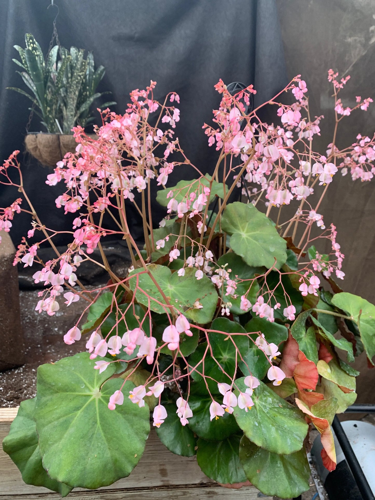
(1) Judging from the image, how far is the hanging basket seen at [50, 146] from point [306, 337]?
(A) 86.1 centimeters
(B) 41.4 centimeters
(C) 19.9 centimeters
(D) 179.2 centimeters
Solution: (A)
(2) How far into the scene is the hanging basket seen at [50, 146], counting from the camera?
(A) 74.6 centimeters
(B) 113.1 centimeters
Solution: (B)
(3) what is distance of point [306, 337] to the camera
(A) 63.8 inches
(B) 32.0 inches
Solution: (B)
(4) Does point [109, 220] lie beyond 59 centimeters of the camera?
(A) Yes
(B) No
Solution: (A)
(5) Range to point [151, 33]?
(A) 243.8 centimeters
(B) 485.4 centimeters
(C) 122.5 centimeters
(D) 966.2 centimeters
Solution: (C)
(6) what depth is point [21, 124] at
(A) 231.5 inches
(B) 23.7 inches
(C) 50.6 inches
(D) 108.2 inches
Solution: (C)
